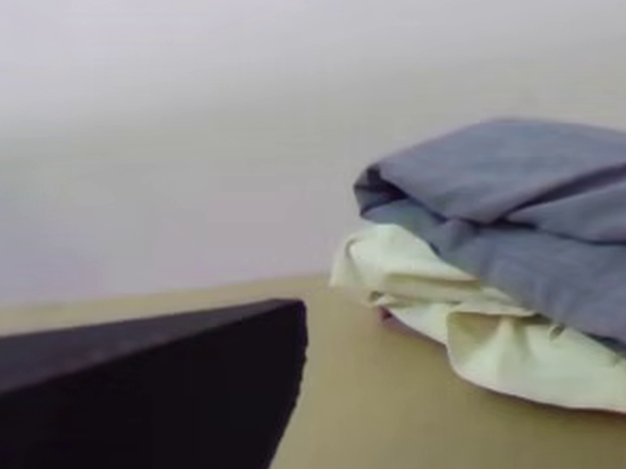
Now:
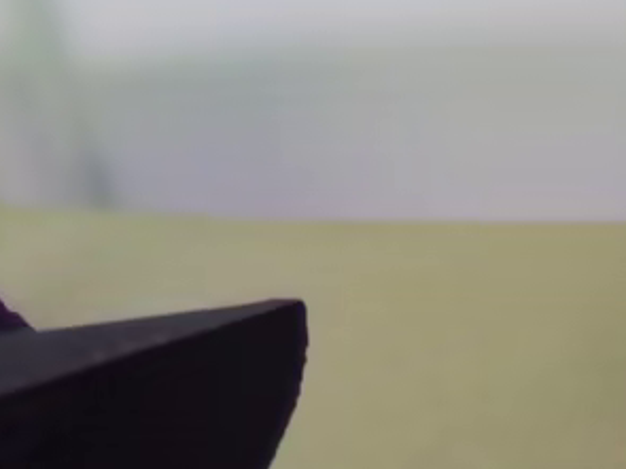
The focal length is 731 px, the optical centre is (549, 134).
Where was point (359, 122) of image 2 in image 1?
[49, 211]
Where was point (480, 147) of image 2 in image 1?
[158, 227]
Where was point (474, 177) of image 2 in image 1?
[156, 257]
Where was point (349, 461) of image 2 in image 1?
out of view
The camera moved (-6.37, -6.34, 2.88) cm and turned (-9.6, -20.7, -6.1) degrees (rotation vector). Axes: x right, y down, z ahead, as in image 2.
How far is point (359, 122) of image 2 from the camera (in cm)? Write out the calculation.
Same point in image 1: (49, 211)
Lens distortion: too large to triangulate
Depth by eye ≈ 68.9 cm
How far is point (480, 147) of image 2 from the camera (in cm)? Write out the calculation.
Same point in image 1: (158, 227)
Lens distortion: too large to triangulate
Depth by eye ≈ 66.9 cm
